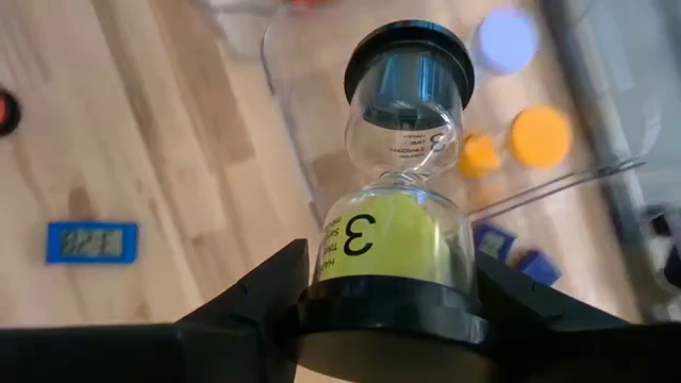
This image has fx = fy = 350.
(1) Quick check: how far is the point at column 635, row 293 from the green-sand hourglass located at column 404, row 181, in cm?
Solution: 39.6 centimeters
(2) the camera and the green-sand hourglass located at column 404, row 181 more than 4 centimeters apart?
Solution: yes
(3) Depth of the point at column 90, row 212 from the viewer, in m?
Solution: 0.290 meters
